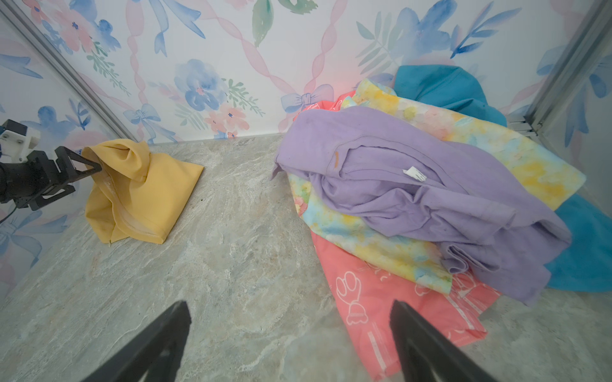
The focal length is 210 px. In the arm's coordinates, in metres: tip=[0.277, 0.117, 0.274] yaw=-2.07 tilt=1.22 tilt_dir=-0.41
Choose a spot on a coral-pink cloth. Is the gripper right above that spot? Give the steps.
Coral-pink cloth: at (381, 298)
Spot straight below the gripper: (333, 370)
Gap right in the image ≈ 0.075 m
Gap up in the image ≈ 0.064 m
Image right, in the arm's axes = (cos(yaw), sin(yaw)) = (cos(-2.07), sin(-2.07)) = (-0.479, -0.878)
Image up, in the arm's axes = (-sin(yaw), cos(yaw)) = (0.878, -0.479)
Move = gap right * image right + gap up * image up = 0.075 * (-0.479, -0.878) + 0.064 * (0.878, -0.479) = (0.020, -0.097) m
Goal = tip + move = (0.277, 0.117) + (0.020, -0.097) = (0.297, 0.020) m
Distance to move = sqrt(0.020^2 + (-0.097)^2) = 0.099 m
Lined up (within 0.02 m)? 0.099 >= 0.02, so no
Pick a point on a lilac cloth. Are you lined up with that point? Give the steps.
Lilac cloth: at (413, 185)
Spot straight below the gripper: (333, 370)
Gap right in the image ≈ 0.149 m
Gap up in the image ≈ 0.184 m
Image right, in the arm's axes = (cos(yaw), sin(yaw)) = (cos(-2.07), sin(-2.07)) = (-0.479, -0.878)
Image up, in the arm's axes = (-sin(yaw), cos(yaw)) = (0.878, -0.479)
Move = gap right * image right + gap up * image up = 0.149 * (-0.479, -0.878) + 0.184 * (0.878, -0.479) = (0.090, -0.219) m
Goal = tip + move = (0.277, 0.117) + (0.090, -0.219) = (0.367, -0.102) m
Distance to move = sqrt(0.090^2 + (-0.219)^2) = 0.237 m
Lined up (within 0.02 m)? 0.237 >= 0.02, so no
